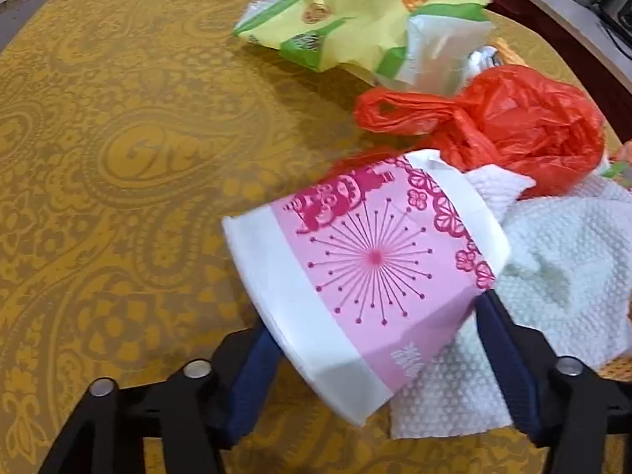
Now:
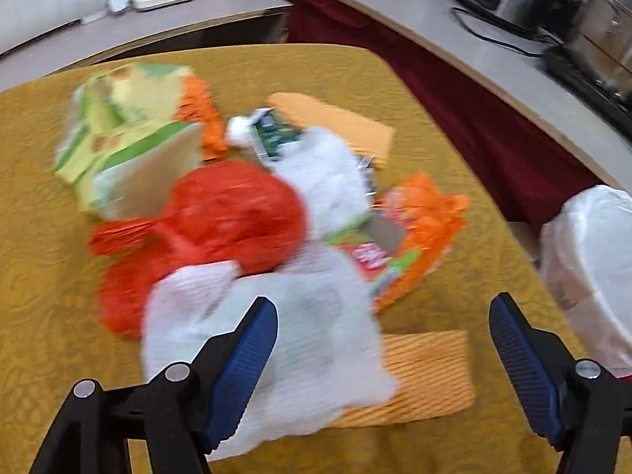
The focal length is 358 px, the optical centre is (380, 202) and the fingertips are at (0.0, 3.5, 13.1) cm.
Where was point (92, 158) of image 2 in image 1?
[306, 27]
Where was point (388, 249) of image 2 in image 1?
out of view
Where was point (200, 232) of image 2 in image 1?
[508, 132]
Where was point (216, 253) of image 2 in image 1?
[515, 162]
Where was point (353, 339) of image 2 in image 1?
out of view
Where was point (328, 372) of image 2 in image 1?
[615, 311]
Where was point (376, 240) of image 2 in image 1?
out of view
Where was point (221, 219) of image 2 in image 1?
[546, 121]
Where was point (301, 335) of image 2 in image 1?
[600, 267]
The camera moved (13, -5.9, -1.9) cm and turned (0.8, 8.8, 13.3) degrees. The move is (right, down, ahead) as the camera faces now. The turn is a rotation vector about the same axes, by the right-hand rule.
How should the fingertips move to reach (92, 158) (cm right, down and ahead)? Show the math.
Match in image 1: (306, 27)
Lens distortion: too large to triangulate
Estimated depth: about 21.8 cm
Right of the camera: about -23.4 cm
Down from the camera: about -3.6 cm
From the fingertips = (right, down, depth) - fingertips = (-23.4, -3.6, 21.8) - (0.0, 3.5, 13.1) = (-23.4, -7.1, 8.7) cm
Between the fingers? no
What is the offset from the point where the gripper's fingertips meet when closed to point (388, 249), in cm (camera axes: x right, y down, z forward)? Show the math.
Match in image 1: out of view, so can't triangulate
Estimated depth: about 22.3 cm
Right of the camera = (x - centre x) * depth / focal length = (388 - 380) * 22.3 / 358 = 0.5 cm
Down from the camera = (y - centre y) * depth / focal length = (249 - 202) * 22.3 / 358 = 2.9 cm
From the fingertips = (right, down, depth) - fingertips = (0.5, 2.9, 22.3) - (0.0, 3.5, 13.1) = (0.5, -0.6, 9.2) cm
Between the fingers? no
